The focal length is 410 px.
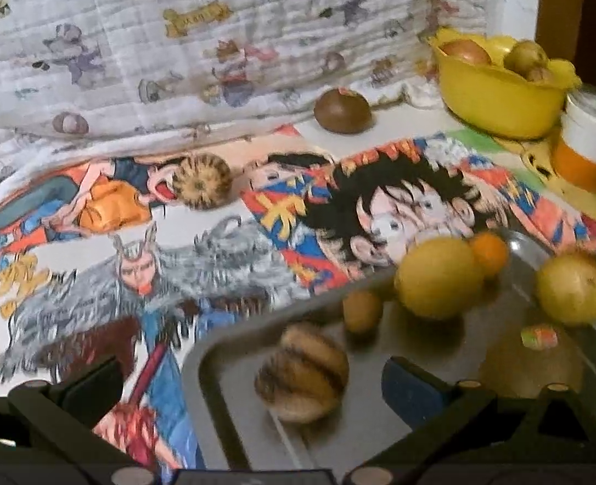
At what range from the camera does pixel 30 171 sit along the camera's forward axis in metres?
0.356

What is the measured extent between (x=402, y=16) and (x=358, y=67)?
0.307 ft

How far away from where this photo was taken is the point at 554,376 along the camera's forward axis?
0.183 m

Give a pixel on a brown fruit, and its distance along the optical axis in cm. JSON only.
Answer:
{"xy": [529, 363], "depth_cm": 19.0}

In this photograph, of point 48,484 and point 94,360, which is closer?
point 48,484

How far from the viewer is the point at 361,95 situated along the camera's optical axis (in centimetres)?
46.2

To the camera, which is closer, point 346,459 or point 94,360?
point 346,459

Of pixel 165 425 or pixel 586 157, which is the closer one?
pixel 165 425

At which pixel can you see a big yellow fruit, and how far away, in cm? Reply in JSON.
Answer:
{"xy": [438, 278], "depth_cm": 24.4}

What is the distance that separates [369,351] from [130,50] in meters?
0.336

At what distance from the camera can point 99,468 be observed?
5.5 centimetres

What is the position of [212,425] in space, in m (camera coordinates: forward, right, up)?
(0.197, -0.044, -0.097)

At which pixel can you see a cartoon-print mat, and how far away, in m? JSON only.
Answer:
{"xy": [139, 259], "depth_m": 0.314}

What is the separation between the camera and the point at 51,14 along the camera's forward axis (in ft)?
0.912

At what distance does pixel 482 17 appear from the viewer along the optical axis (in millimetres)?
513

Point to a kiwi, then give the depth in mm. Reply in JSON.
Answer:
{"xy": [342, 111], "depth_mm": 450}

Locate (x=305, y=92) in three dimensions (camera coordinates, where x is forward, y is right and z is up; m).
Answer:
(0.466, 0.012, 0.180)

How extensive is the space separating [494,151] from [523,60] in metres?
0.165

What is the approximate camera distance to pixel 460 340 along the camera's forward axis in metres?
0.253

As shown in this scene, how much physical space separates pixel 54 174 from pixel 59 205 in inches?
1.95

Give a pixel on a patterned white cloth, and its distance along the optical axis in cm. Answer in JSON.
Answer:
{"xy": [139, 17], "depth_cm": 31.9}

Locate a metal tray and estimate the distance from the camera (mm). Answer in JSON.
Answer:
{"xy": [219, 396], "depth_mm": 223}

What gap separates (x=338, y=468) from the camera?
0.622 ft
